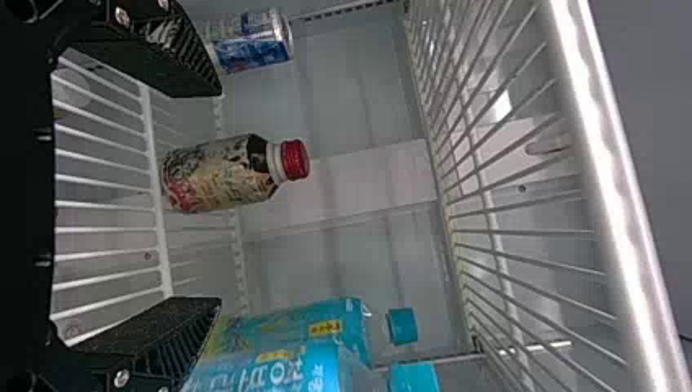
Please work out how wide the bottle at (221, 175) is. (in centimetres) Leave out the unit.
6.1
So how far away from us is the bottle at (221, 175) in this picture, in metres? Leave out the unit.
0.316
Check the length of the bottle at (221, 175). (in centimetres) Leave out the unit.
13.3
